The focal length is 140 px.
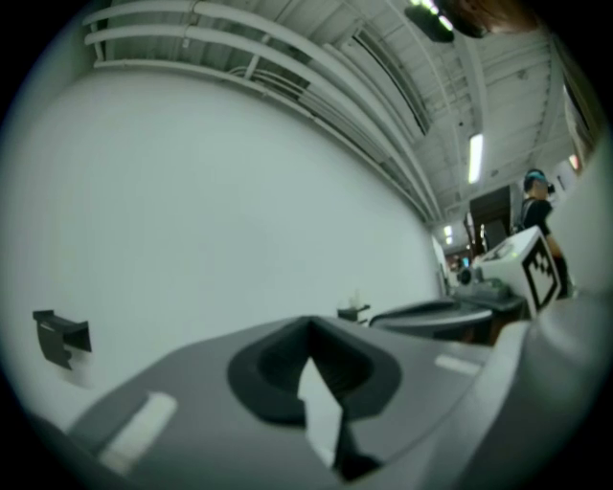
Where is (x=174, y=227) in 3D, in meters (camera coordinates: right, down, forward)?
(-0.419, -0.059, 0.358)

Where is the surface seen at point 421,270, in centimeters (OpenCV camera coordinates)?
(180.2, 38.9, 191.9)

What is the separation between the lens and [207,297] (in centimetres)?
37.7

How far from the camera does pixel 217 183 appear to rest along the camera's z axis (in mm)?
473

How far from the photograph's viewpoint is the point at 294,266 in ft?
1.954

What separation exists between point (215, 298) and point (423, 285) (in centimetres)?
259.2

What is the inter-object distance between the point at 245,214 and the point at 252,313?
359mm

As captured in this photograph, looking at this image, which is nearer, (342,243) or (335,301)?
(335,301)

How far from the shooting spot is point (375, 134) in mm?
1065

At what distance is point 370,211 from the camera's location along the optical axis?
3.860 feet

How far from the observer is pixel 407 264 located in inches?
59.12

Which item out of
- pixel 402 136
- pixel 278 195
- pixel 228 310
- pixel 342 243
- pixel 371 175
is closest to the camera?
pixel 228 310

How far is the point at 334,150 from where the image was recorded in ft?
3.628

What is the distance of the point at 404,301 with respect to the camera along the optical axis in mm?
1229

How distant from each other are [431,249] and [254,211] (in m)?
4.218

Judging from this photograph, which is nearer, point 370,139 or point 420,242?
point 370,139

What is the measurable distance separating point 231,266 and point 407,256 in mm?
1857

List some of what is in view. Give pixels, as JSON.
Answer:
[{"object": "dark bracket", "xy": [60, 338]}]
